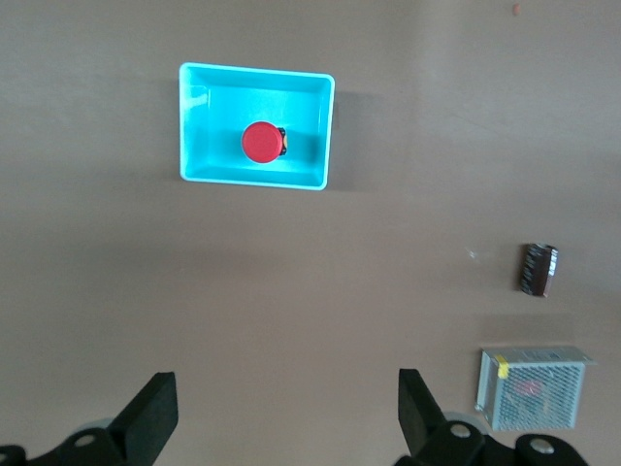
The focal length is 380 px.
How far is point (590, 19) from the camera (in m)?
0.406
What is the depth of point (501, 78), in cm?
41.8
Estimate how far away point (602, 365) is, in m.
0.513
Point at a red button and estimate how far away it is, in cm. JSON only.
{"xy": [263, 143], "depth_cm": 35.3}
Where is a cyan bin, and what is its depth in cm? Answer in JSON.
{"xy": [209, 97], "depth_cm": 41.5}
